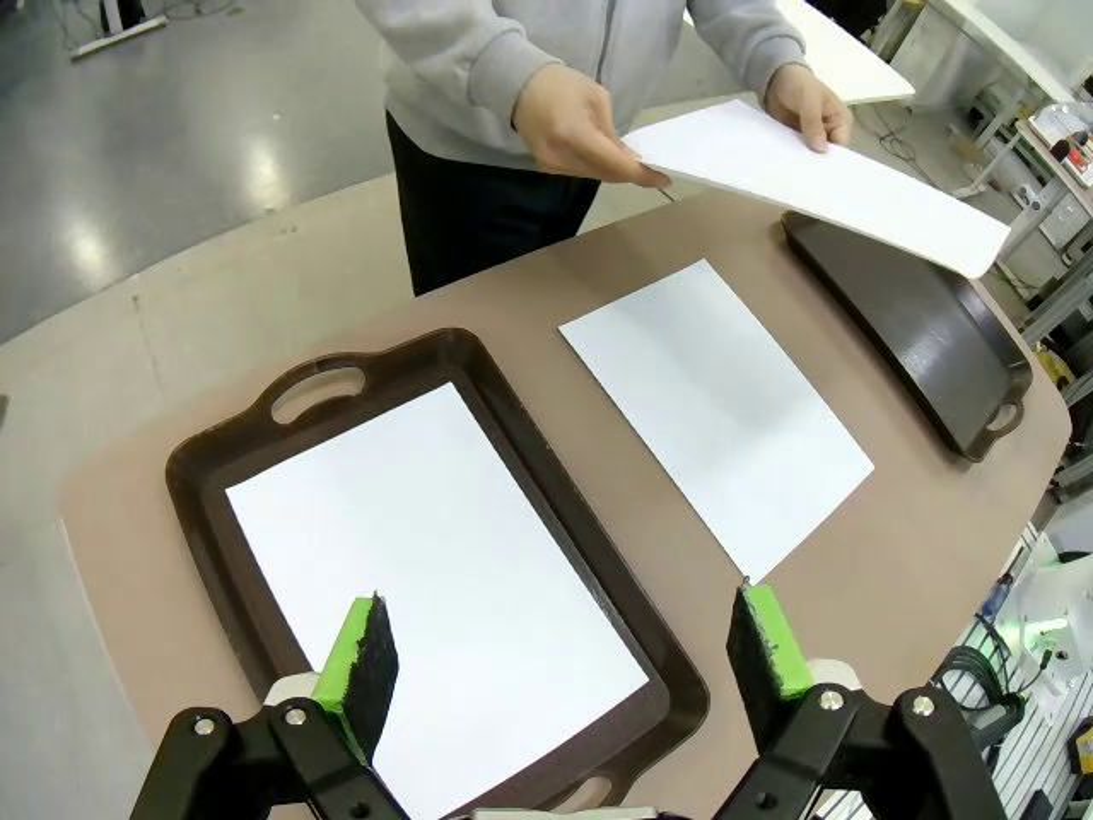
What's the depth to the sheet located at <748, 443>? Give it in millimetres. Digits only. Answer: 570
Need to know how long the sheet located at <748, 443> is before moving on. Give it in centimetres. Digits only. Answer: 29.4
